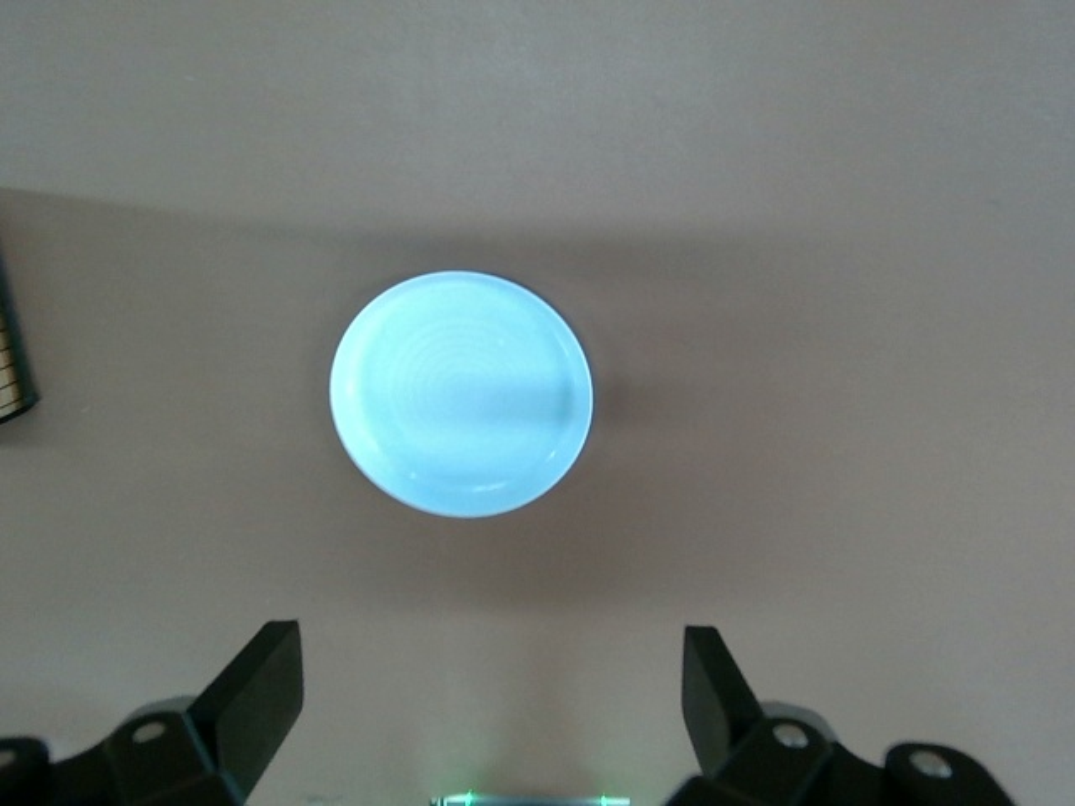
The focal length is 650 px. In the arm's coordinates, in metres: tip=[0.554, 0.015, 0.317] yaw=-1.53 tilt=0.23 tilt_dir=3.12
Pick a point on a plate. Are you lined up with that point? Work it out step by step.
Plate: pixel (461, 387)
Spot straight below the gripper: (527, 341)
Offset right in the image ~ -0.048 m
Offset up in the image ~ -0.034 m
Image right, in the arm's axes = (cos(yaw), sin(yaw)) = (cos(-1.53), sin(-1.53)) = (0.041, -0.999)
Image up, in the arm's axes = (-sin(yaw), cos(yaw)) = (0.999, 0.041)
Move = offset right * image right + offset up * image up = -0.048 * (0.041, -0.999) + (-0.034) * (0.999, 0.041) = (-0.036, 0.047) m
New position = tip + move = (0.554, 0.015) + (-0.036, 0.047) = (0.518, 0.062) m
Distance to move = sqrt((-0.036)**2 + 0.047**2) = 0.059 m
Lined up (within 0.02 m)? 0.059 >= 0.02, so no
